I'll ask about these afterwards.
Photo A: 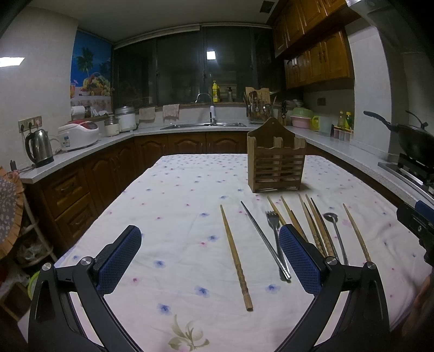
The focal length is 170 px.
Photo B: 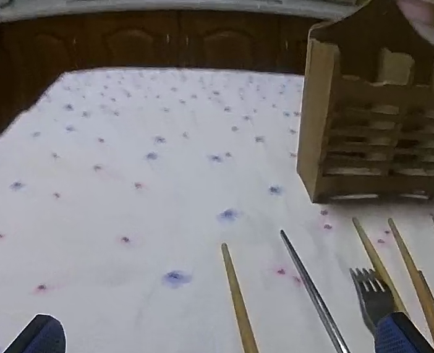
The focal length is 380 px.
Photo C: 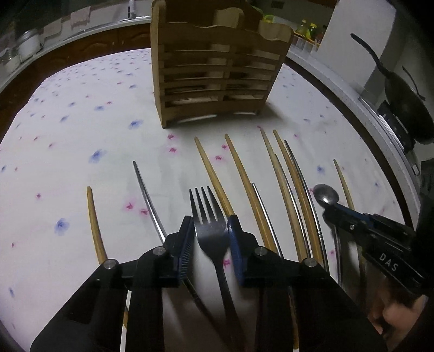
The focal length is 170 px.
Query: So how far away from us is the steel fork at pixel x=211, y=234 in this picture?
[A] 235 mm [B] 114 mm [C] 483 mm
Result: B
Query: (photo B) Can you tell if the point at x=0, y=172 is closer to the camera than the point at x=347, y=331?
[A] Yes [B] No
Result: B
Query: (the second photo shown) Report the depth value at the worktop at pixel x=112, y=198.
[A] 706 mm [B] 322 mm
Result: B
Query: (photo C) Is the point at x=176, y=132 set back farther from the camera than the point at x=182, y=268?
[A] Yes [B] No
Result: A
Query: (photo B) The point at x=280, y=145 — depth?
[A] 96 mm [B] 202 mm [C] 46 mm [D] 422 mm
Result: D
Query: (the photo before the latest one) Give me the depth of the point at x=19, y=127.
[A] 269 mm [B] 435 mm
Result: B
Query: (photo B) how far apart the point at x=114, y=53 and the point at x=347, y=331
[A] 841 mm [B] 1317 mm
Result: B
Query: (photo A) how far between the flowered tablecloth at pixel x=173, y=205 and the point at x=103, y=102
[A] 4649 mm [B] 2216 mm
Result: B
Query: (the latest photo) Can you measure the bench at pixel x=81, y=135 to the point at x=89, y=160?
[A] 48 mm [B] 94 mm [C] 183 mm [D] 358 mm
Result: A
